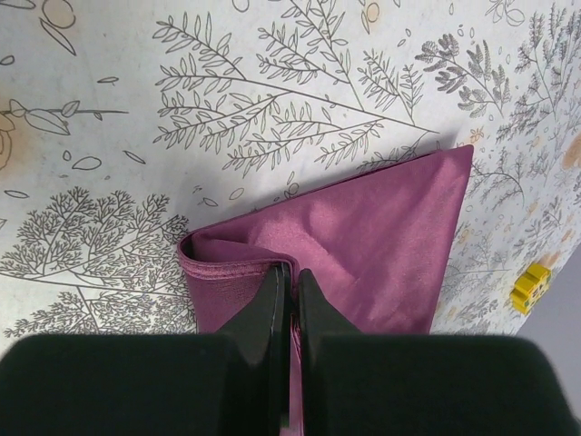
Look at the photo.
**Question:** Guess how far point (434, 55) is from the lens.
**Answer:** 198 millimeters

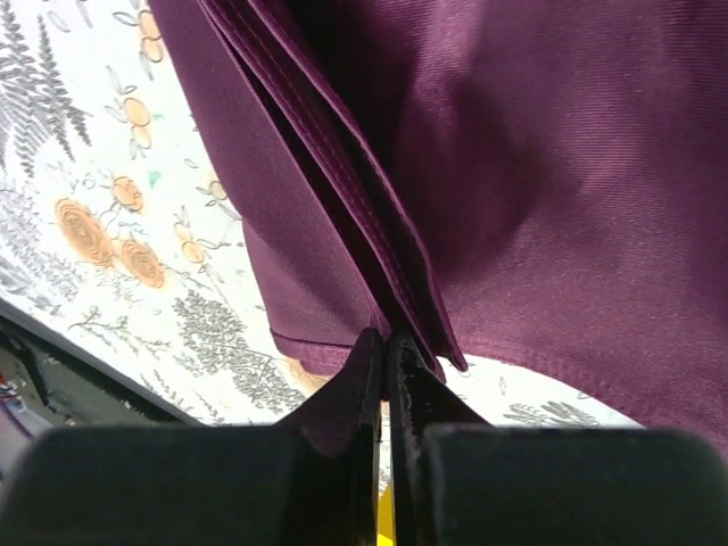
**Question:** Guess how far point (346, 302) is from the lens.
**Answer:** 162 millimeters

